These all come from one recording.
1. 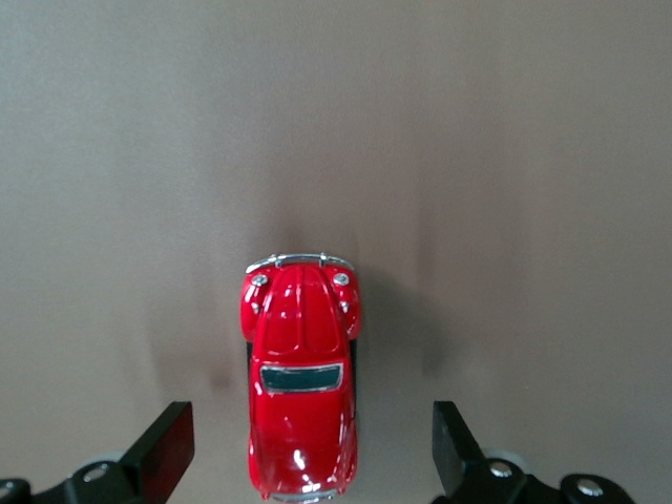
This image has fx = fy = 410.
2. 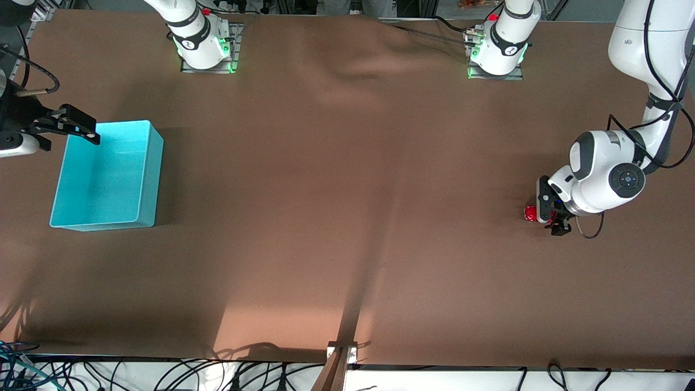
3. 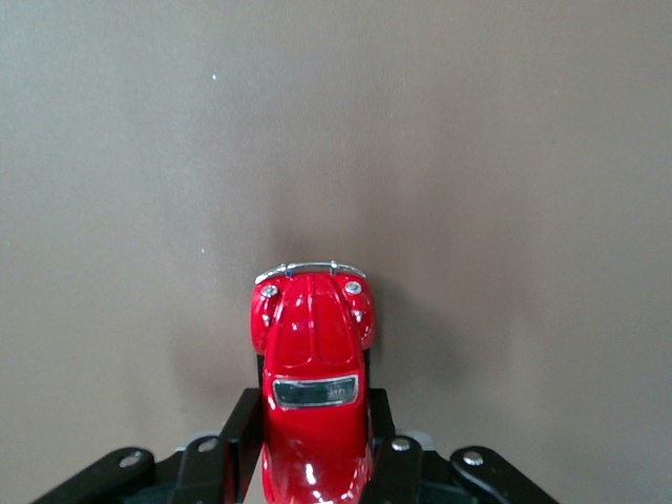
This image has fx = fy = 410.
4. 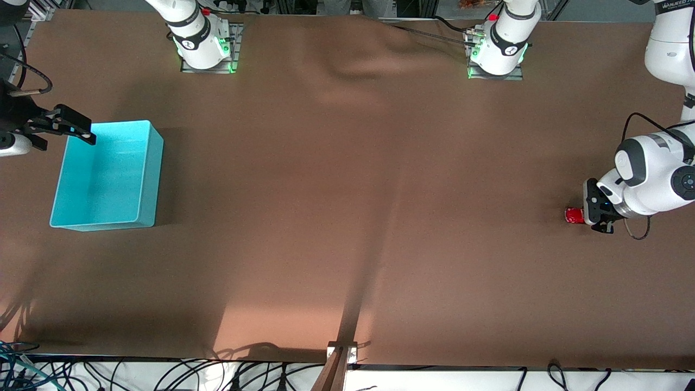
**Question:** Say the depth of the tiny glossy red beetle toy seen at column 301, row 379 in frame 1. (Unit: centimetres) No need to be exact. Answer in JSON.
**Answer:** {"value_cm": 14}

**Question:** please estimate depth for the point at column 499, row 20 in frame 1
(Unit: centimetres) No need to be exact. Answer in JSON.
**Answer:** {"value_cm": 16}

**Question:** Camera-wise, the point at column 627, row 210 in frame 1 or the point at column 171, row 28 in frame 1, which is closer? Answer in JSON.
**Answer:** {"value": "point at column 171, row 28 in frame 1"}

